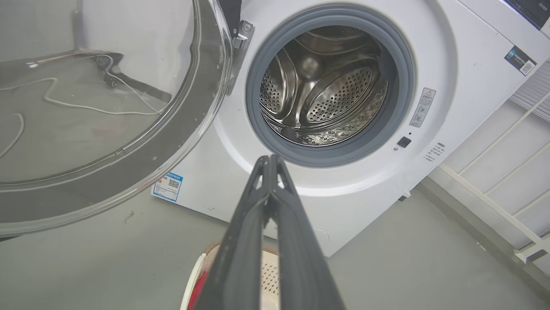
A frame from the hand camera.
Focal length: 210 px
Query: Tell me whether the spot at (480,18) is closer to the camera than the spot at (209,202). Return a boolean.
Result: True
Query: Order the spot at (215,207) and the spot at (502,182) by distance to the camera: which is closest?
Result: The spot at (215,207) is closest.
Query: Can you tell how far the spot at (157,193) is from the camera? A rough figure will do.
Result: I'd estimate 0.60 meters.
Query: what is distance of the spot at (327,16) to the camera
A rough figure will do.
Result: Somewhere near 0.37 meters.
Query: Camera distance of the spot at (319,209)? A rough figure will do.
Result: I'd estimate 0.58 meters.
Query: Can you measure the spot at (480,18) to the spot at (215,207)? A rough figure will do.
Result: Close to 0.71 meters.
